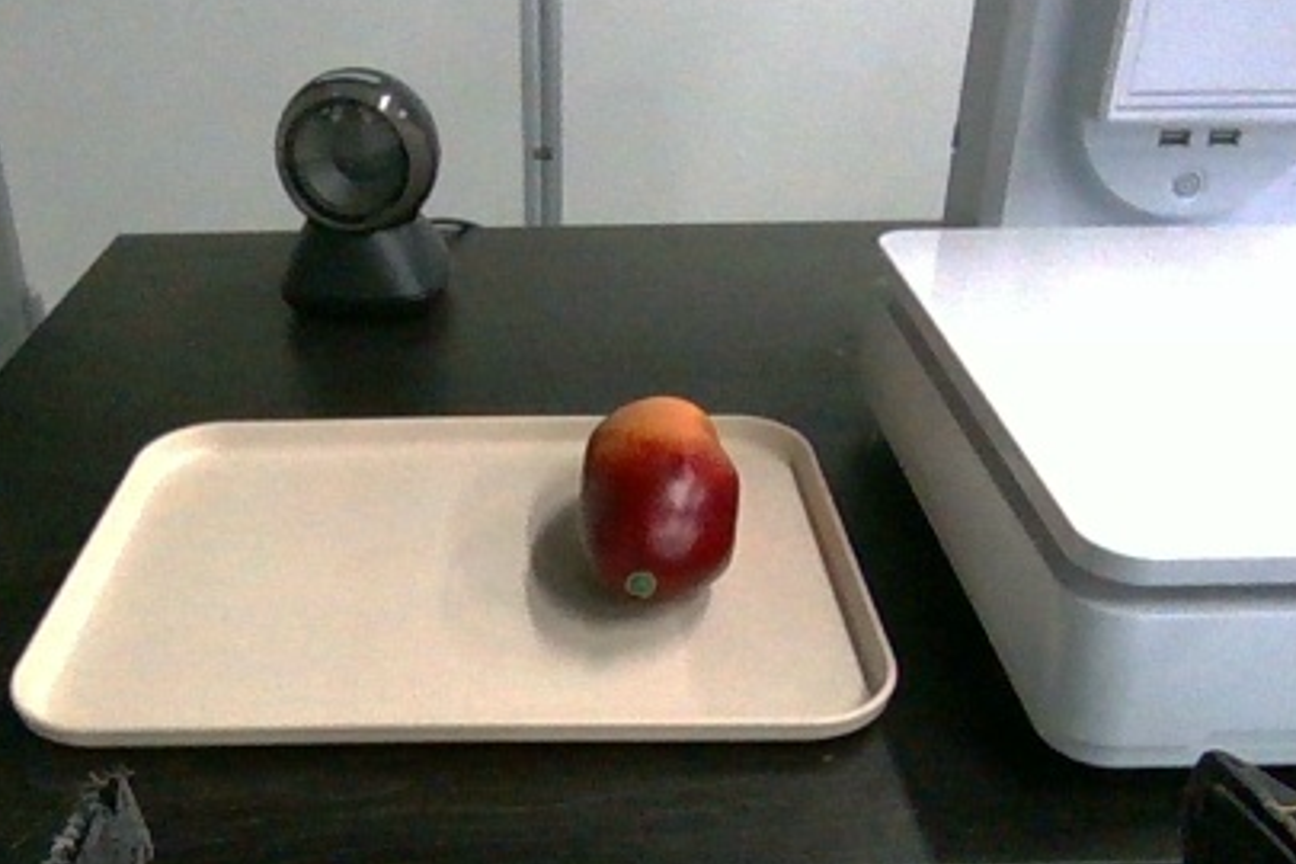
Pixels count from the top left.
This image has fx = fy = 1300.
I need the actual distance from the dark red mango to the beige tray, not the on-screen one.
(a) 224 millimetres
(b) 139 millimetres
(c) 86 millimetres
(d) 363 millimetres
b

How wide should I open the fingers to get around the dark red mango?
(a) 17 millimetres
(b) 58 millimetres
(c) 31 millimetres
b

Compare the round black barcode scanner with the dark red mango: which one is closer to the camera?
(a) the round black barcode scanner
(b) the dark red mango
b

